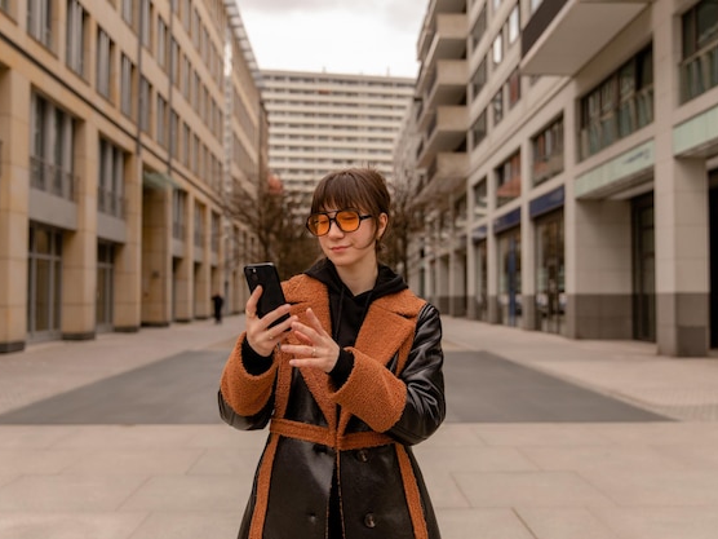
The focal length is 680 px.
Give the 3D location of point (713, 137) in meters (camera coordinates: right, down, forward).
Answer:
(7.22, -2.68, 13.82)

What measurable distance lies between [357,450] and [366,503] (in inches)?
5.0

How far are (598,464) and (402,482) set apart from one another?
15.3 feet

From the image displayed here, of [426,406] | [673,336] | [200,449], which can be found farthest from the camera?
[673,336]

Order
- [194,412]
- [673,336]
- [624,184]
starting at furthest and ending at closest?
[624,184]
[673,336]
[194,412]

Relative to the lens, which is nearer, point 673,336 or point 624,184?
point 673,336

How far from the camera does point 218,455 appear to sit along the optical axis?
610 cm

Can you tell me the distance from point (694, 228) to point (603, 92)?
627cm

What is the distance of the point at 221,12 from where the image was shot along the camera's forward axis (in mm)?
46668

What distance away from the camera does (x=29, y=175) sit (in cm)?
1785

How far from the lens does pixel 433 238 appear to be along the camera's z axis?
26.7 metres

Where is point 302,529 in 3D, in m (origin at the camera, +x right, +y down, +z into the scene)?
(-0.14, 0.64, 1.68)

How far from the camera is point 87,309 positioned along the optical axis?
21551mm

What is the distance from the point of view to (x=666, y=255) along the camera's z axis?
621 inches

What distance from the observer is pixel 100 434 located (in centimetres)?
704

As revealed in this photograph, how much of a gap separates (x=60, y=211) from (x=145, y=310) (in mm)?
12207

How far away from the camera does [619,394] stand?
391 inches

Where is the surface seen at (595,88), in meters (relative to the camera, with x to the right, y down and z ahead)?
(7.17, -5.47, 20.56)

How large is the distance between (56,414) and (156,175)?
23382 mm

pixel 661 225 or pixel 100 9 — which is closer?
pixel 661 225

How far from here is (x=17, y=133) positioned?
669 inches

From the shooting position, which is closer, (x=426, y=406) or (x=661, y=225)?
(x=426, y=406)

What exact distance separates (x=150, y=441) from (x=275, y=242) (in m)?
19.2
